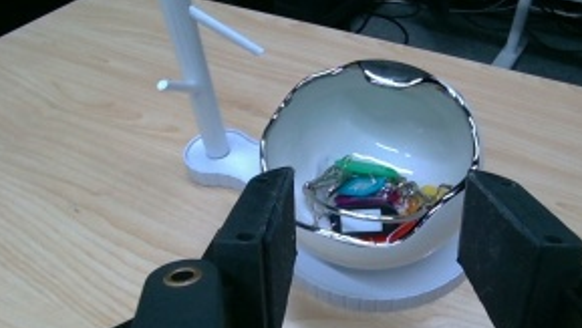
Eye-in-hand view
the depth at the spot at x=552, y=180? It's roughly 333 mm from the lens.
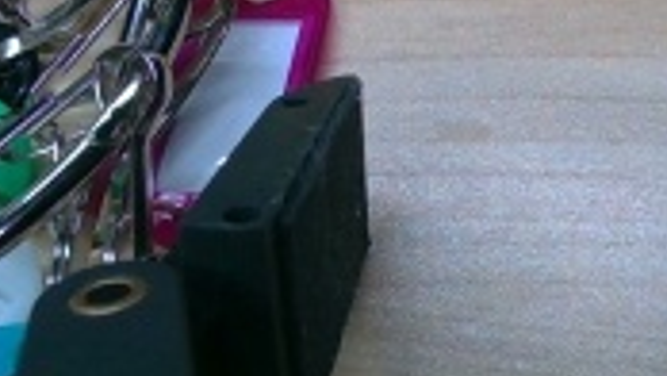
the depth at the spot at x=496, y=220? It's roughly 110 mm from the lens.
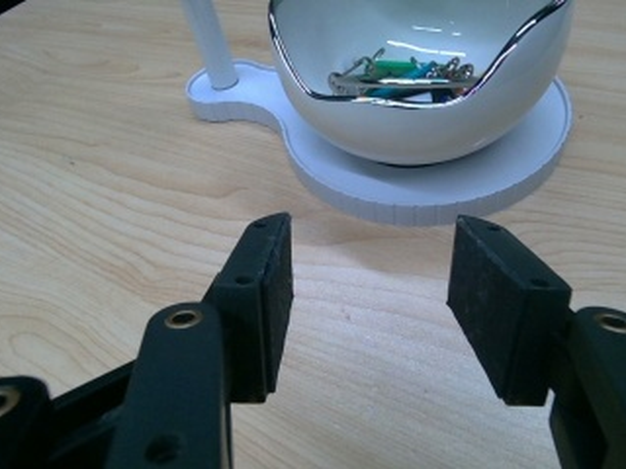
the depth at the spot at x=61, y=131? It's roughly 338 mm from the lens.
